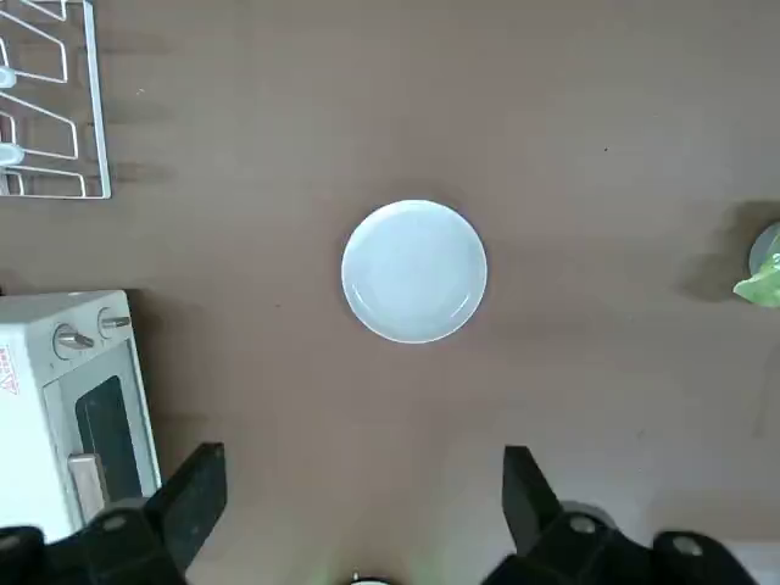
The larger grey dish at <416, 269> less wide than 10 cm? no
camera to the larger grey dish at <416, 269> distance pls I'd estimate 24.0 in.
